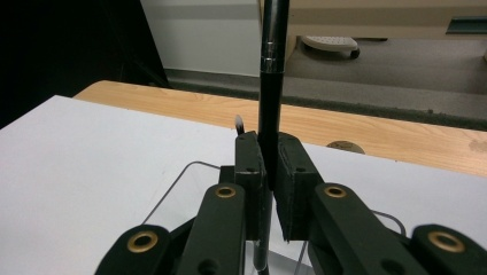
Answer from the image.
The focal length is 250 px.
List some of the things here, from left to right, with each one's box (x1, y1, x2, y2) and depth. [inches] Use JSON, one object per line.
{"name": "white paper sheet", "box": [0, 96, 487, 274], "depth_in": 12.7}
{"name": "clear plastic box", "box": [144, 162, 315, 275], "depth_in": 6.4}

